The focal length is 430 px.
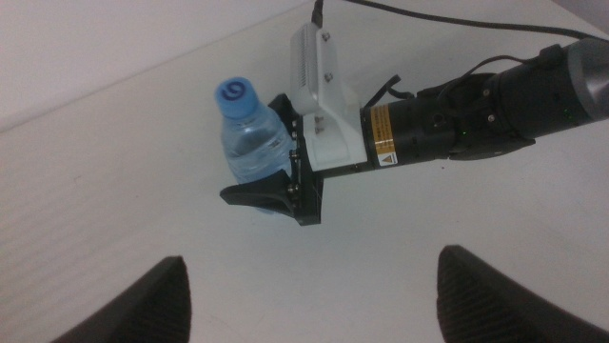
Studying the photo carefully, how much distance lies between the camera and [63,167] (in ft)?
1.66

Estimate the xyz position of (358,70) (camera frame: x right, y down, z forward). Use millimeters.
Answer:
(68, -143, 593)

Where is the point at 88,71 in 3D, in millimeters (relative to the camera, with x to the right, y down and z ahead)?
(-277, -128, 544)

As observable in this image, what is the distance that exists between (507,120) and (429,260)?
6.86 inches

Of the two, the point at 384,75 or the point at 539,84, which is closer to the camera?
the point at 539,84

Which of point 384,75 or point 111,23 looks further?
point 384,75

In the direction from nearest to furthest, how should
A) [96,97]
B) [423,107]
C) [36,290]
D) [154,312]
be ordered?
1. [154,312]
2. [423,107]
3. [36,290]
4. [96,97]

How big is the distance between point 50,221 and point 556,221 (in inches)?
21.11

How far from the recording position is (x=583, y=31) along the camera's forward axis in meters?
0.63

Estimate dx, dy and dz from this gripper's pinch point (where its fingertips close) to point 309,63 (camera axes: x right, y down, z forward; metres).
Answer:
(-0.003, -0.109, 0.194)

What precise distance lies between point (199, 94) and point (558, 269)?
460 millimetres

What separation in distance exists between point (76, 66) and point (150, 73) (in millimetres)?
94

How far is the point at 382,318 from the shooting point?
399 mm

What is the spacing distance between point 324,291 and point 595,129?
0.39 meters

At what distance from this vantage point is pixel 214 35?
615 mm

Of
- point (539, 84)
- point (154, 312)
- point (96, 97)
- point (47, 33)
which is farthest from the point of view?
point (96, 97)

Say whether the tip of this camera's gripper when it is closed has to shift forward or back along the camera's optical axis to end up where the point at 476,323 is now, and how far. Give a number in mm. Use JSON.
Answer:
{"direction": "back", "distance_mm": 22}

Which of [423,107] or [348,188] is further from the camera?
[348,188]

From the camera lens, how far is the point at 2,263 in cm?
43.6

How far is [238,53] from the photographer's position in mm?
615

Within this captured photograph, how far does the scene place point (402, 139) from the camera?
0.34 meters

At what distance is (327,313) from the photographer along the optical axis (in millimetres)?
402

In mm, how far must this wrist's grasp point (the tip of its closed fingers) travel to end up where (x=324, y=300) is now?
304

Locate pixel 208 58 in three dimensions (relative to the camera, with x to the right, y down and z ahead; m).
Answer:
(-0.142, -0.163, 0.611)

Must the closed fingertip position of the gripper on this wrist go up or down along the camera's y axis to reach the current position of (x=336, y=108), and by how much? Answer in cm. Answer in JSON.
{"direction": "up", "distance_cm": 7.7}

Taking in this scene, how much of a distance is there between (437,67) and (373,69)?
87 mm

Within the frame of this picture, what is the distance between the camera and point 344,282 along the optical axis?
1.376ft
